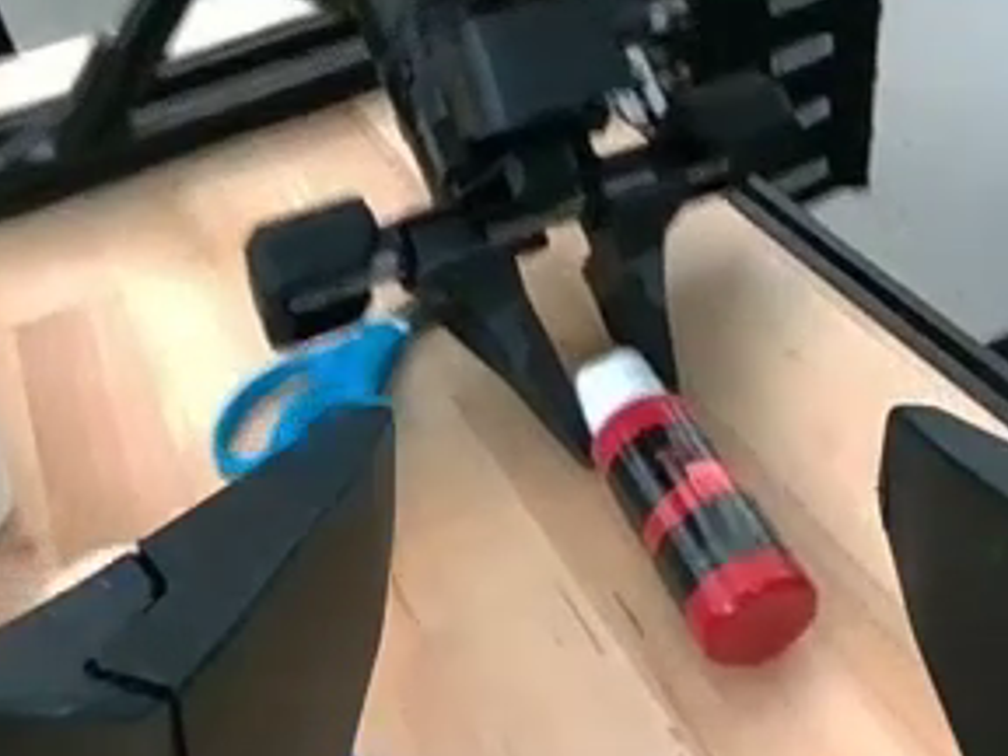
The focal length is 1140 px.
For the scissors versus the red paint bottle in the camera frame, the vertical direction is up.
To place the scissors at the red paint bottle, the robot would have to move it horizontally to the right in the image.
